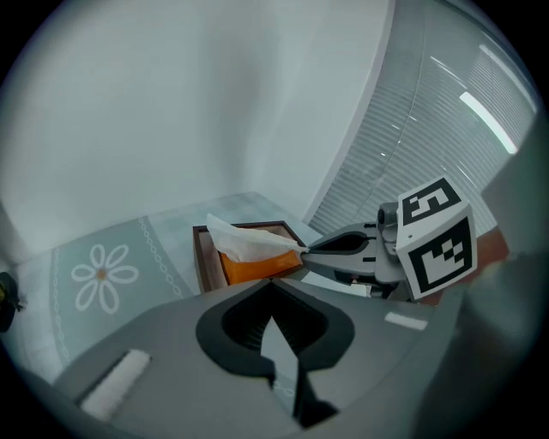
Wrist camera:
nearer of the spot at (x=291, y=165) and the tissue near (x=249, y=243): the tissue near (x=249, y=243)
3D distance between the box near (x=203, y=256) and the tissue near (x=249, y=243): 7 cm
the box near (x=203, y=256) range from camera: 17 cm
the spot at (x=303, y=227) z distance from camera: 53 cm
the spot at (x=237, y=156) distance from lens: 43 cm
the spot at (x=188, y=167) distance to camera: 30 cm
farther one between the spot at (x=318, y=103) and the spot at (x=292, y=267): the spot at (x=318, y=103)
